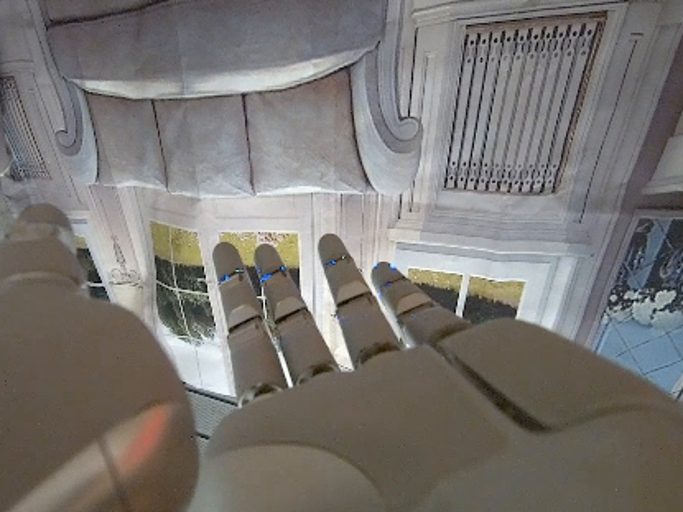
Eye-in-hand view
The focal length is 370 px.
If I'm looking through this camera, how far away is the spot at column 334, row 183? 61.2 centimetres
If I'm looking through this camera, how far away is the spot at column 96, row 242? 78.2 centimetres
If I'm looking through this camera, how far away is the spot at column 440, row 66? 52.2 centimetres
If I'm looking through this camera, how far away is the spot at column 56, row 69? 59.9 centimetres
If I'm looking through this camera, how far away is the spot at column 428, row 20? 50.3 centimetres
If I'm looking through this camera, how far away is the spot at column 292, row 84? 55.0 centimetres
